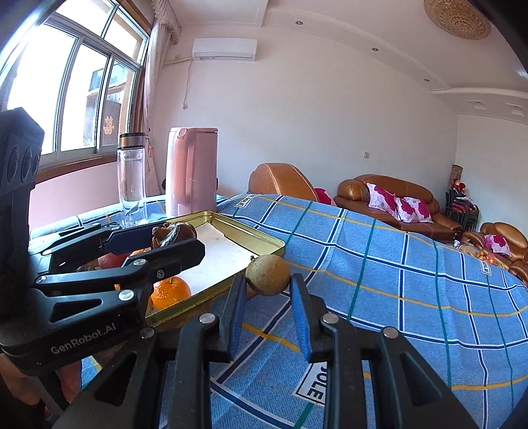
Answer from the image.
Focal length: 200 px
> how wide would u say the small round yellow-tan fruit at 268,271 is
I'd say 0.026 m.
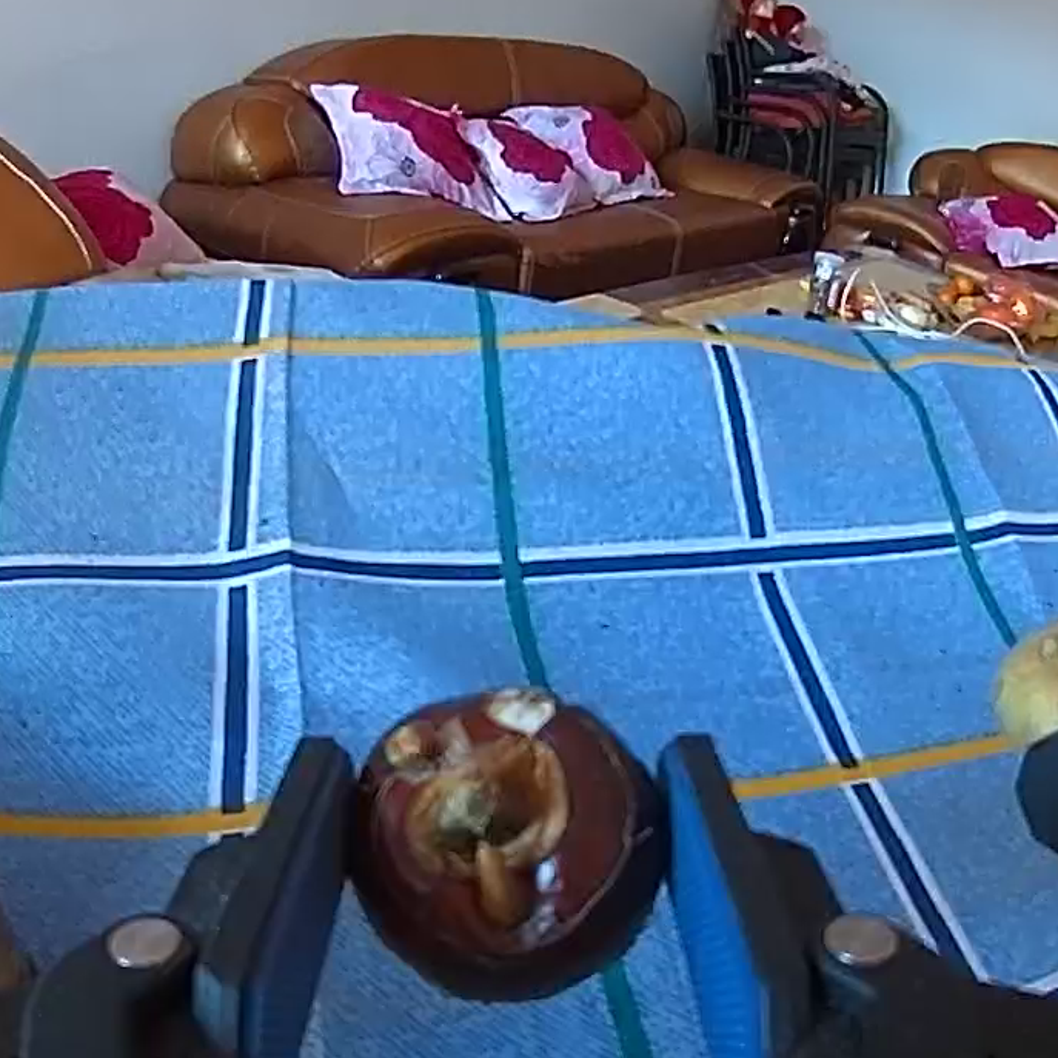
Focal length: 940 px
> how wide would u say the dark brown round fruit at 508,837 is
I'd say 0.037 m.
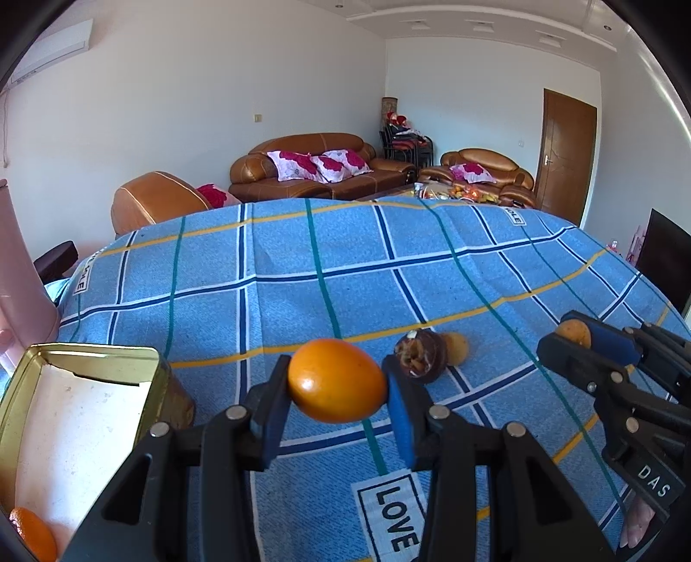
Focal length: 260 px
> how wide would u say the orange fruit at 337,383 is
I'd say 0.039 m.
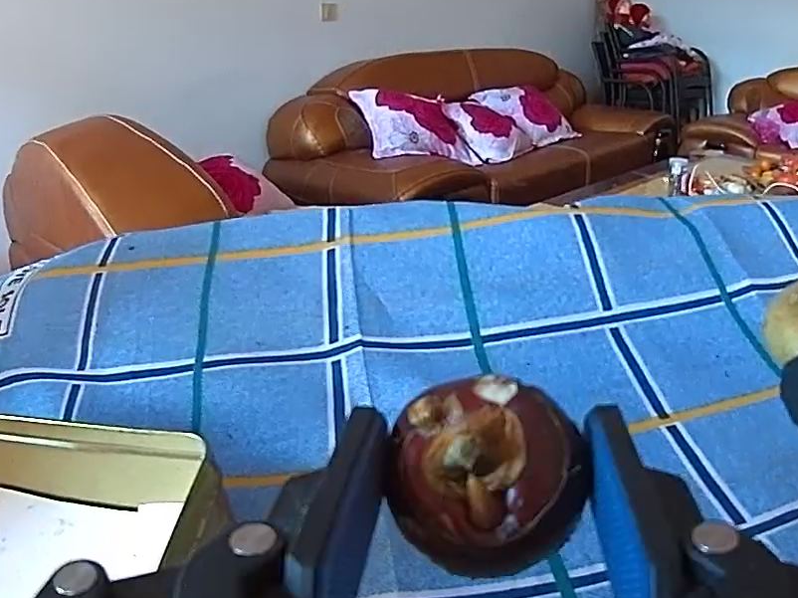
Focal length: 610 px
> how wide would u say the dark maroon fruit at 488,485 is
I'd say 0.036 m.
